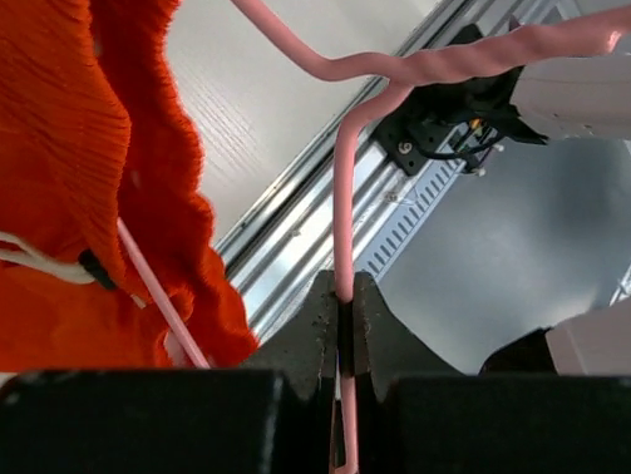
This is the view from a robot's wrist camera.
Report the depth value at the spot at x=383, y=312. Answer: Approximately 107mm
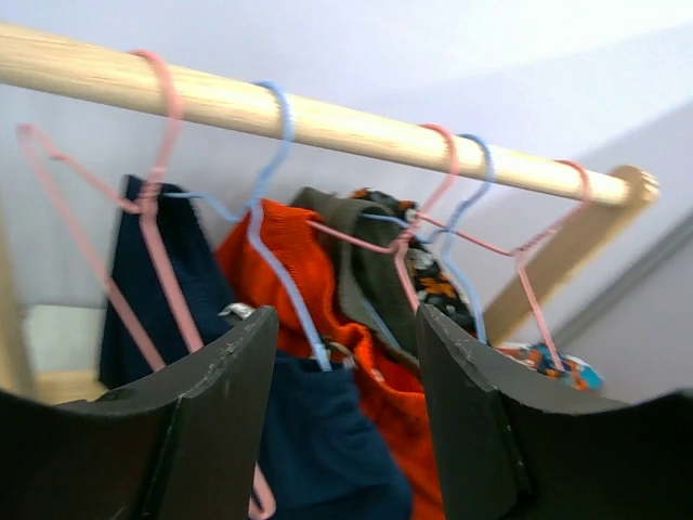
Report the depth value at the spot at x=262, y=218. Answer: Approximately 486mm
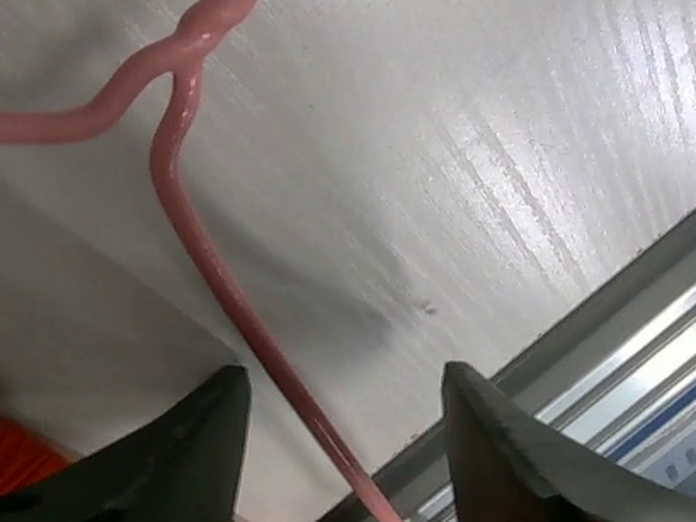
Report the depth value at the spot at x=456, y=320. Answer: Approximately 175mm
